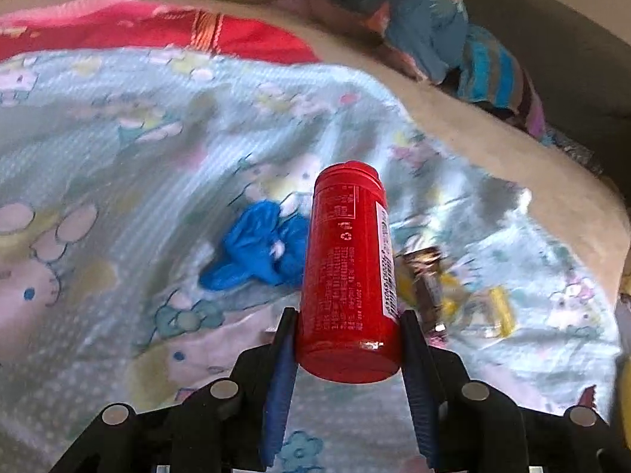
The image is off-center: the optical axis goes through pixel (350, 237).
Estimate the offset from the camera to the red canister in cm, expressed along x right, y up, z backward.
(-0.1, -3.1, -10.2)

Where in 3D space is the blue glove, relative to the camera? Use the camera axes x right, y up, z backward and give the answer in cm.
(-5.5, -1.2, -23.0)

